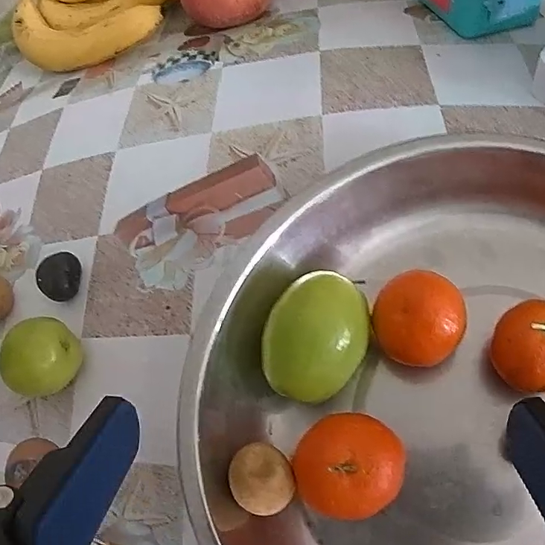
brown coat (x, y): not found
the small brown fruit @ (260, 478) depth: 14.7 cm
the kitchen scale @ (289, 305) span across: not in frame
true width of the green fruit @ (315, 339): 3.9 cm
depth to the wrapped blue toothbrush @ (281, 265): not in frame
